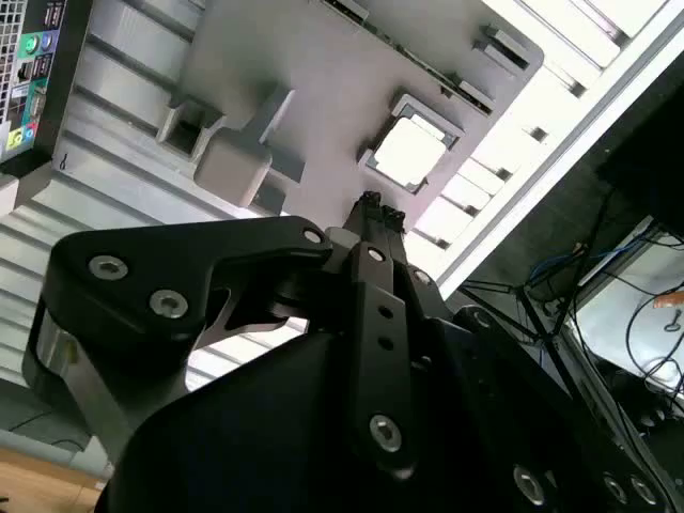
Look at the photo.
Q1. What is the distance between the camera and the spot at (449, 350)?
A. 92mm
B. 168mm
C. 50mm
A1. A

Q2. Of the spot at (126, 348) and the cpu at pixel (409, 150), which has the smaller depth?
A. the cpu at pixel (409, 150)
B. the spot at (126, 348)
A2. B

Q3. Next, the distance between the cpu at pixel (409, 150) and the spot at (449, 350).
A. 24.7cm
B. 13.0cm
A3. A

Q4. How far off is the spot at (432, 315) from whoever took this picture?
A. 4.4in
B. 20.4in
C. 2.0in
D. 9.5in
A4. A

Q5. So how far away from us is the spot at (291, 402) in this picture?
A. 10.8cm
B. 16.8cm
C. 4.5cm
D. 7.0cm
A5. D

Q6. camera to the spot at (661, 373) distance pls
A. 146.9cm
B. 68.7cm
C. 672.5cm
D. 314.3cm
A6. A

